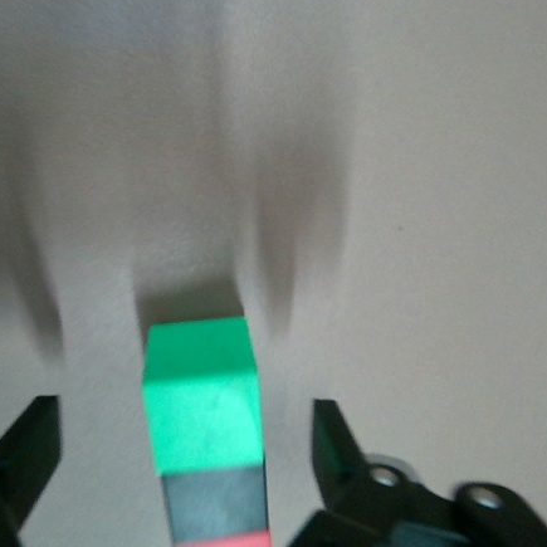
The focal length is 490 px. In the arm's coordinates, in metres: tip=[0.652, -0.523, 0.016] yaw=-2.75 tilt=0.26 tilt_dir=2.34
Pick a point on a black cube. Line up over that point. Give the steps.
Black cube: at (214, 501)
Where the gripper would land: (187, 434)
Error right in the image ≈ 0.007 m
Error up in the image ≈ -0.008 m
Image right, in the arm's axes = (cos(yaw), sin(yaw)) = (cos(-2.75), sin(-2.75)) = (-0.924, -0.382)
Image up, in the arm's axes = (-sin(yaw), cos(yaw)) = (0.382, -0.924)
Move = error right * image right + error up * image up = 0.007 * (-0.924, -0.382) + (-0.008) * (0.382, -0.924) = (-0.010, 0.005) m
Target = tip + move = (0.652, -0.523) + (-0.010, 0.005) = (0.642, -0.518) m
Distance to move = sqrt((-0.010)^2 + 0.005^2) = 0.011 m
Lined up before moving (within 0.02 m)? 0.011 < 0.02, so yes
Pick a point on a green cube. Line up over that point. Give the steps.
Green cube: at (203, 396)
Where the gripper would land: (187, 434)
Error right in the image ≈ 0.006 m
Error up in the image ≈ 0.029 m
Image right, in the arm's axes = (cos(yaw), sin(yaw)) = (cos(-2.75), sin(-2.75)) = (-0.924, -0.382)
Image up, in the arm's axes = (-sin(yaw), cos(yaw)) = (0.382, -0.924)
Move = error right * image right + error up * image up = 0.006 * (-0.924, -0.382) + 0.029 * (0.382, -0.924) = (0.006, -0.029) m
Target = tip + move = (0.652, -0.523) + (0.006, -0.029) = (0.658, -0.552) m
Distance to move = sqrt(0.006^2 + (-0.029)^2) = 0.030 m
Lined up before moving (within 0.02 m)? 0.030 >= 0.02, so no
